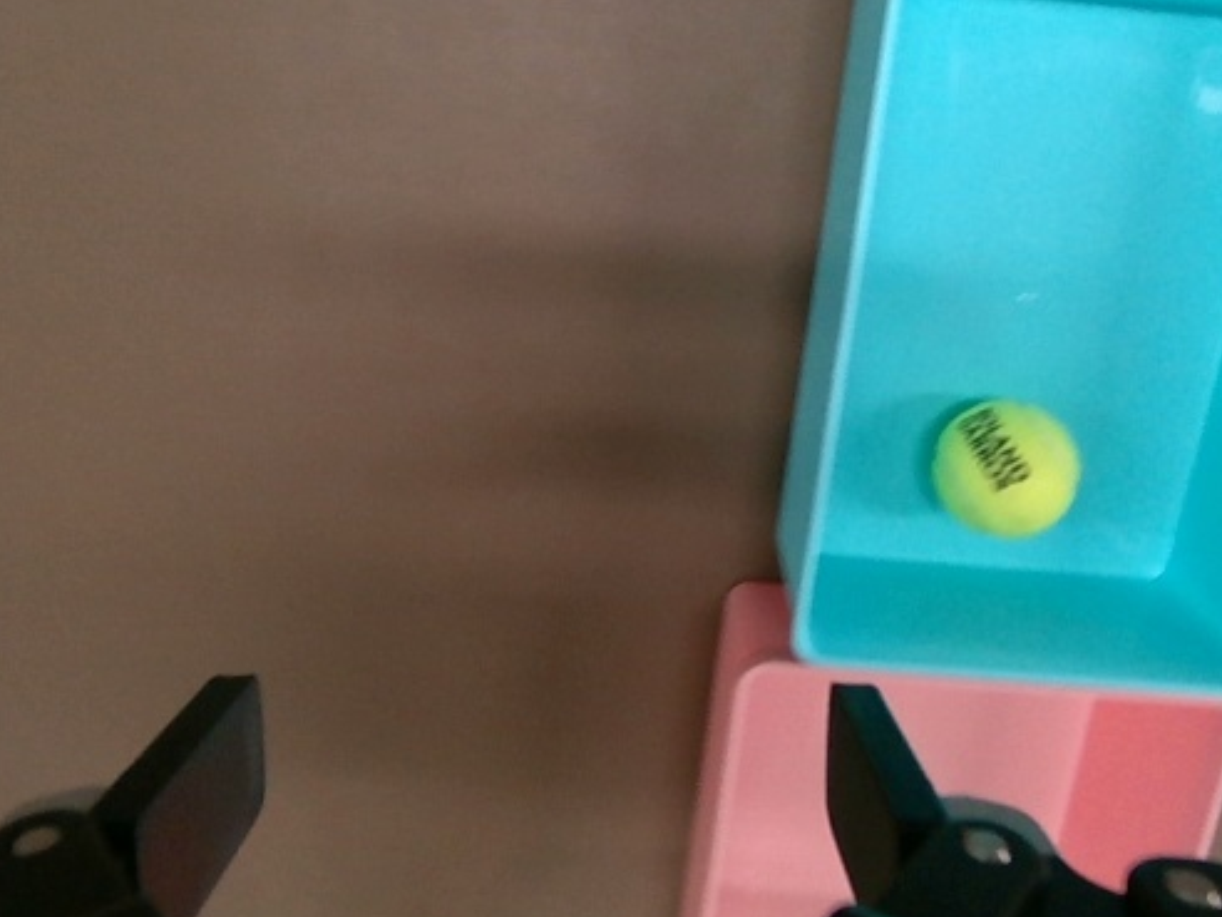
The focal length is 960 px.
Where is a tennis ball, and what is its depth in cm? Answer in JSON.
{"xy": [1004, 470], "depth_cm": 45.1}
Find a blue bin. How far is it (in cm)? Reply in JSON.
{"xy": [1116, 205], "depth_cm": 48.4}
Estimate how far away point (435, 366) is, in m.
0.497
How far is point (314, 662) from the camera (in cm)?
53.7
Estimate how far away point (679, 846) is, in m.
0.572
